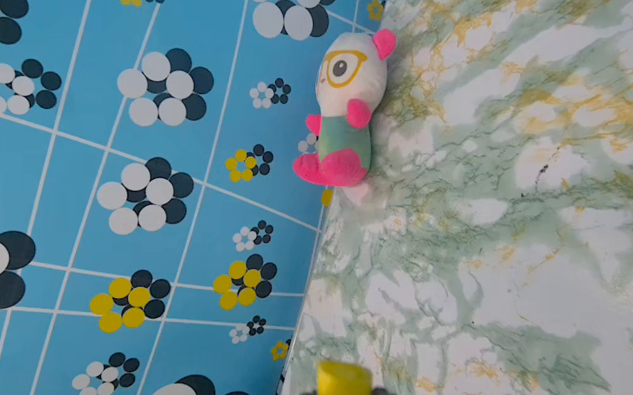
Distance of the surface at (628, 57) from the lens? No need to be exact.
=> 29 cm.
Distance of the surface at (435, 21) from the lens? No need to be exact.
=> 49 cm.
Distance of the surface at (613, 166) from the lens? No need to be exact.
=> 28 cm.
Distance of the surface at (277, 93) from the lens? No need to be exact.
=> 63 cm.
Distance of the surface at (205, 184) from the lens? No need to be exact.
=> 61 cm.
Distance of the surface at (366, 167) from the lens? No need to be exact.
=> 53 cm.
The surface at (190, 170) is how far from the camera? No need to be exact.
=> 60 cm.
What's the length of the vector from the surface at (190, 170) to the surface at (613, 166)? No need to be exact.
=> 50 cm.
